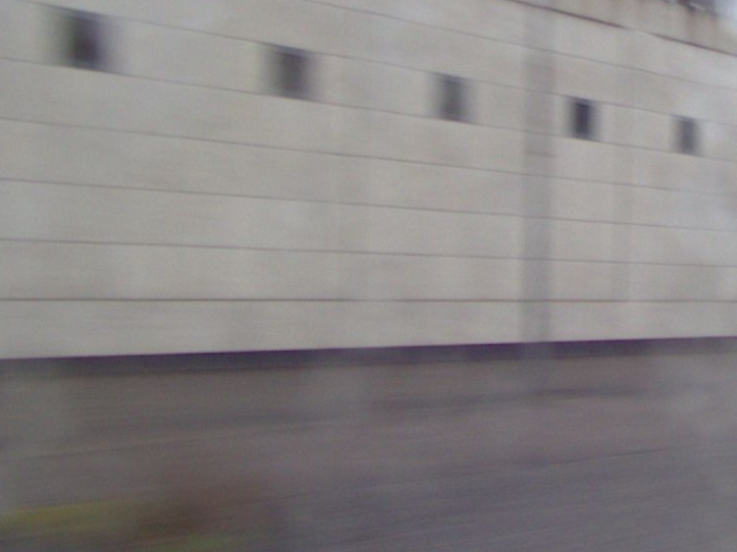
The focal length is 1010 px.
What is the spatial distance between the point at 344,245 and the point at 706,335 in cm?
706

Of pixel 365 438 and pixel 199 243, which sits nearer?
pixel 365 438

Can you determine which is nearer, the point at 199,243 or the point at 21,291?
the point at 21,291

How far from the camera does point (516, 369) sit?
1262 centimetres

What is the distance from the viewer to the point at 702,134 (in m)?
16.6

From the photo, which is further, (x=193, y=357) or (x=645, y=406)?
(x=193, y=357)

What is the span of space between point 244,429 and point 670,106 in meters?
10.6

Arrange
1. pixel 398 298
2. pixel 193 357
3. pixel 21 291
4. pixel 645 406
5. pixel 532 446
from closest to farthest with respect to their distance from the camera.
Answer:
1. pixel 532 446
2. pixel 645 406
3. pixel 21 291
4. pixel 193 357
5. pixel 398 298

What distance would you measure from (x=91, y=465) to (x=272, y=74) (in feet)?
22.5

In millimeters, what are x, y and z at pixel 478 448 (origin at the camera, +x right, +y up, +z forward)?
(825, -1237, 7484)

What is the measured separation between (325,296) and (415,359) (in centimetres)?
151

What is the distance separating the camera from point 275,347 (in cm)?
1276

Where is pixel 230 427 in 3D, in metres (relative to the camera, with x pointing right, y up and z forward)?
(-1.05, -1.15, 8.28)

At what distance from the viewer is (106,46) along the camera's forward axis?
11.7m

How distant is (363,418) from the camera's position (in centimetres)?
881

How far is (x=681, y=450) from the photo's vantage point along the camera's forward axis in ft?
24.7

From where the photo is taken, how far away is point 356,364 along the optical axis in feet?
42.6

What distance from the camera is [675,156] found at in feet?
53.2

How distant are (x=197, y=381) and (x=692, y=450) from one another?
5.37 m

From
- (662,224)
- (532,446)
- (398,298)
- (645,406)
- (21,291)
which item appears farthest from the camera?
(662,224)

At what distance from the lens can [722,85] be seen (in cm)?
1678

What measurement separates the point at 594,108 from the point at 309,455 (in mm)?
9680

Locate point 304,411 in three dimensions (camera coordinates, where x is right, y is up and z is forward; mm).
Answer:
(-536, -1145, 9075)
